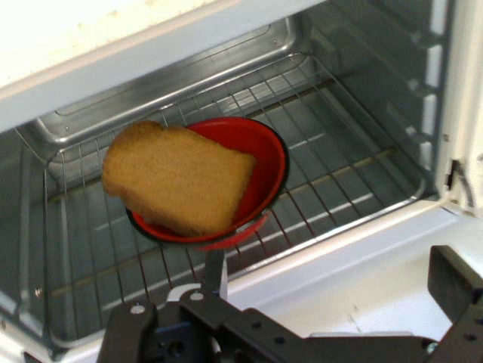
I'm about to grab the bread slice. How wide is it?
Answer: 5.1 inches
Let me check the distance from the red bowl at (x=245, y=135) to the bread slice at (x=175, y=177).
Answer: 3.3 inches
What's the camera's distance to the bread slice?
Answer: 16.6 inches
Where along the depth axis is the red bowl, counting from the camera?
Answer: 17.7 inches
